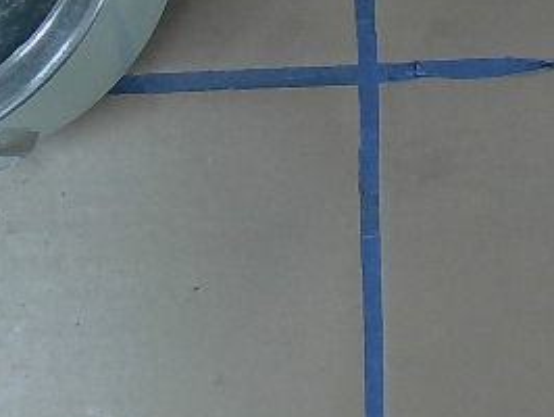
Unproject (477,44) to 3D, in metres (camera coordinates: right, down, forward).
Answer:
(0.102, -0.083, 0.488)

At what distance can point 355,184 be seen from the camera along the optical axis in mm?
500

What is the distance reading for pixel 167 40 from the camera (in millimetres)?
493

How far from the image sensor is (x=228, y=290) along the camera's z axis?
1.676 feet

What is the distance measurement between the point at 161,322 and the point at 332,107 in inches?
5.74

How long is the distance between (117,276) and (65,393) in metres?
0.071

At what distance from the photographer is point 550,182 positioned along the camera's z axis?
1.629 feet

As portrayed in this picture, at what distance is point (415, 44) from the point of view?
19.25 inches

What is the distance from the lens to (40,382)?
52.2cm

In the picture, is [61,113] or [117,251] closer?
[61,113]

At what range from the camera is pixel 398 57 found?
1.608 feet

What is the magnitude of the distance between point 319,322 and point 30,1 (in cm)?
21.8

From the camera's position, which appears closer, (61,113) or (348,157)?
(61,113)

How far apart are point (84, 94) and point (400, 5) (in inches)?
6.59

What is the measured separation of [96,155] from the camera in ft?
1.650

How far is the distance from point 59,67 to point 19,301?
190 millimetres

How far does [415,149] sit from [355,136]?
1.25 inches

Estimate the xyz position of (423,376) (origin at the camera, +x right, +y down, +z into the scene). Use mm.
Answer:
(78, 89, 514)

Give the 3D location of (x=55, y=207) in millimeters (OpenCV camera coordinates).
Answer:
(-117, -1, 508)

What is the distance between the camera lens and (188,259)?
509mm
